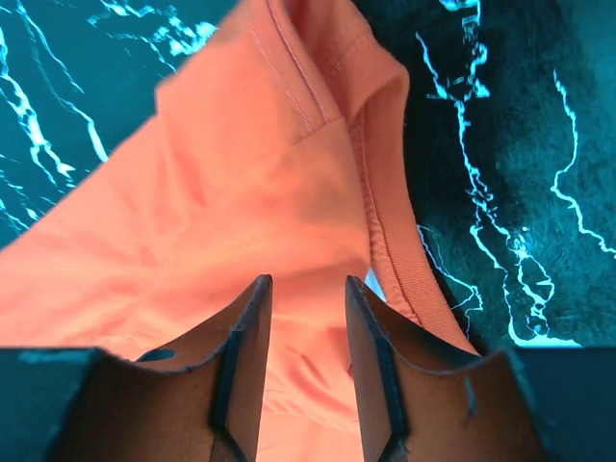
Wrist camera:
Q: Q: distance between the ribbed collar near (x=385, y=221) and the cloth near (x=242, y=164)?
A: around 68 mm
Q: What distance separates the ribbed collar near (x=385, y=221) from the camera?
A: around 164 mm
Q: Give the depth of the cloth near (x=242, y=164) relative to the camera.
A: around 168 mm
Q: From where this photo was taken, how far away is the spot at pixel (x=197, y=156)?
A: around 176 mm
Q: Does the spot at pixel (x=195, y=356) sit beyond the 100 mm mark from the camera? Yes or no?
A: no
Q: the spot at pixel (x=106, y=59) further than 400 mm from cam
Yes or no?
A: no
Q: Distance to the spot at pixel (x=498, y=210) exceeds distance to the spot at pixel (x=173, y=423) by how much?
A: around 98 mm
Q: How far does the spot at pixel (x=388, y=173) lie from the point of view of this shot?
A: around 157 mm
